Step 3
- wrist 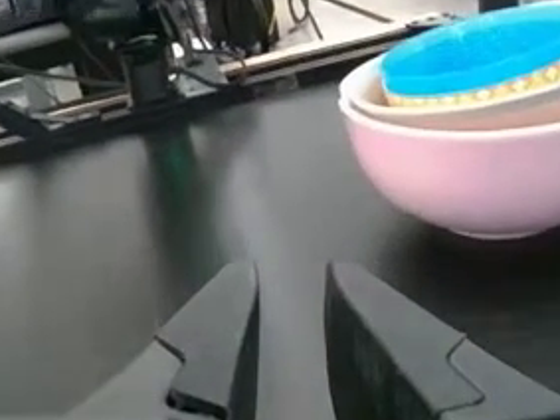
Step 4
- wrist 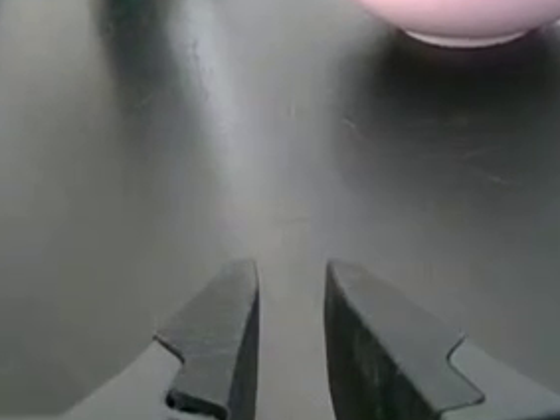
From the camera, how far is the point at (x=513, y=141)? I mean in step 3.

32.5 centimetres

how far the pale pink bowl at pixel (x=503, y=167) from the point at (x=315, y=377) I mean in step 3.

14.4 centimetres

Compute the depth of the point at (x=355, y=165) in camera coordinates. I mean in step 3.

54.7 centimetres

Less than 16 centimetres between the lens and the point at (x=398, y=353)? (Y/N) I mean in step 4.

Y

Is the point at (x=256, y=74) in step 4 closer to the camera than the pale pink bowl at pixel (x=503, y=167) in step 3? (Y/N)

N

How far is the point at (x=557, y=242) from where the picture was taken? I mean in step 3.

40.7 centimetres

